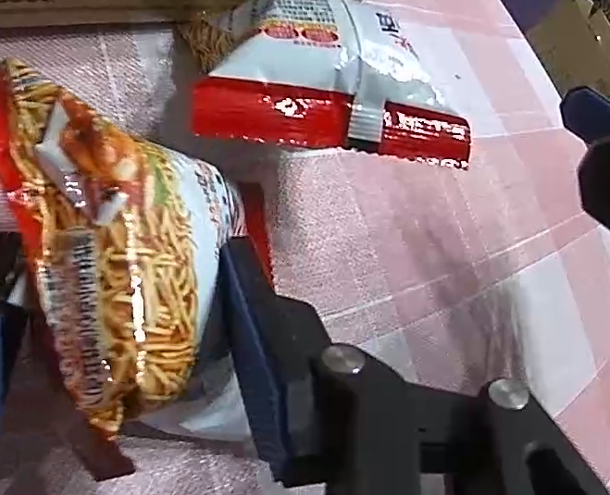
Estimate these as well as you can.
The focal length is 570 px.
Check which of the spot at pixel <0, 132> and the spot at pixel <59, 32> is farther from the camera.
The spot at pixel <59, 32>.
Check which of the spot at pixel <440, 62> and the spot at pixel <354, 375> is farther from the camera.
The spot at pixel <440, 62>.
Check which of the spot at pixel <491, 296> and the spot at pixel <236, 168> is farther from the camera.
The spot at pixel <491, 296>.
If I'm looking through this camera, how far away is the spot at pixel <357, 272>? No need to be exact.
Around 234mm.
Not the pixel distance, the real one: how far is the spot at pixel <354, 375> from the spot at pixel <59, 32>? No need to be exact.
Around 171mm.
